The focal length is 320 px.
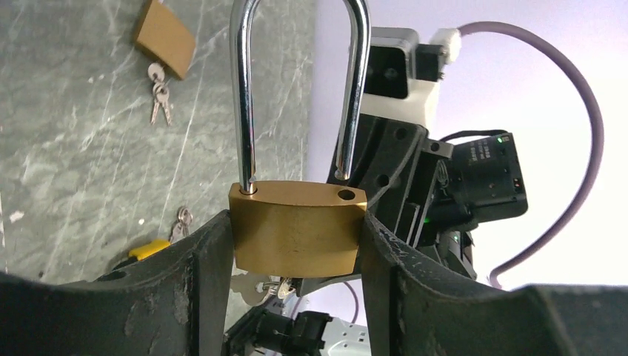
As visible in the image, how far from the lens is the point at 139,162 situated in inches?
12.91

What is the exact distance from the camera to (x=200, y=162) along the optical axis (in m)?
0.416

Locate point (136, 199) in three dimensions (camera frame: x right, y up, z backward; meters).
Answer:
(-0.183, -0.021, -0.329)

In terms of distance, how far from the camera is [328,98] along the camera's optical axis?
2.631ft

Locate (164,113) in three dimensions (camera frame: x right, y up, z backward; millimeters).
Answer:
(-164, 73, -351)

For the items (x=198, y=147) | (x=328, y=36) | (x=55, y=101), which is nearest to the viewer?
(x=55, y=101)

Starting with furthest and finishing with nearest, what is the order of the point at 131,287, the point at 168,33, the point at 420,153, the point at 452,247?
the point at 168,33, the point at 452,247, the point at 420,153, the point at 131,287

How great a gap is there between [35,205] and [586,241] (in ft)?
2.919

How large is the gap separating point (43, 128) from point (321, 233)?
246 millimetres

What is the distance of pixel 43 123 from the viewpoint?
0.242m

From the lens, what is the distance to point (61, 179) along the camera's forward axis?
25.9 centimetres

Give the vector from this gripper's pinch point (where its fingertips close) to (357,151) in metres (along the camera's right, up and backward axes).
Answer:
(0.035, 0.036, -0.059)

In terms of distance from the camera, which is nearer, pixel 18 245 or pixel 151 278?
pixel 151 278

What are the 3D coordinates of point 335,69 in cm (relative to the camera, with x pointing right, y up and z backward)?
(5.4, 27.2, -78.8)

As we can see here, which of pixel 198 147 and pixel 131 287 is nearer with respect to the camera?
pixel 131 287

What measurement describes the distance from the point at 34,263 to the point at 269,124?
1.311 ft

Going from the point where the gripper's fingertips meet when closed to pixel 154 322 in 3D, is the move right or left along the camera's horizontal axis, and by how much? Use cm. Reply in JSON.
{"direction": "left", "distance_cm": 2.7}

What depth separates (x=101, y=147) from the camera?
28.8cm

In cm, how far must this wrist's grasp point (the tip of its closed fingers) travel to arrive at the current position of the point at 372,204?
5.8

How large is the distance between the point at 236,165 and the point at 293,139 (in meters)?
0.220

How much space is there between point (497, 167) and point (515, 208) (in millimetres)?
41

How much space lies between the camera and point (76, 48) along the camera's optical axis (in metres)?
0.259

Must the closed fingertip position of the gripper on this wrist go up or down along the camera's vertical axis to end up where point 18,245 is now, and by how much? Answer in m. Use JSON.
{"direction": "down", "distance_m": 0.031}

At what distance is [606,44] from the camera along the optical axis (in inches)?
23.99

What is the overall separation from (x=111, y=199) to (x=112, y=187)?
0.47 inches

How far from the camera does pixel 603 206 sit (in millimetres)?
641
